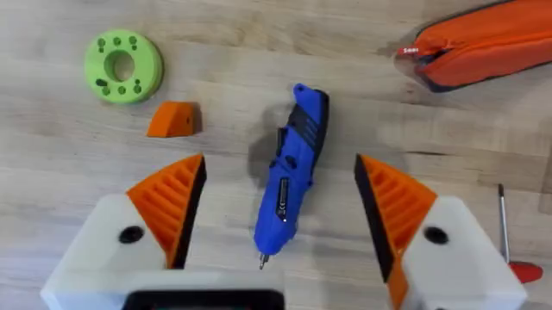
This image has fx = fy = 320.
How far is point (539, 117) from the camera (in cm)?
38.3
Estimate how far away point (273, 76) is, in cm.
38.7
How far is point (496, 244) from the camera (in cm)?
40.0
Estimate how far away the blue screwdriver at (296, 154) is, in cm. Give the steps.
Actual size ~ 19.7 cm
Opposite edges: (271, 255), (312, 90)
Size in pixels = sqrt((312 - 271)**2 + (255 - 90)**2) = 170 px
Depth = focal length * actual size / size in pixels = 320 * 19.7 / 170 = 37.1 cm
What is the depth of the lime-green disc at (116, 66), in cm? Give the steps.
Actual size ~ 8.9 cm
Opposite edges: (85, 66), (162, 66)
Size in pixels = 162 - 85 = 77 px
Depth = focal length * actual size / size in pixels = 320 * 8.9 / 77 = 37.0 cm
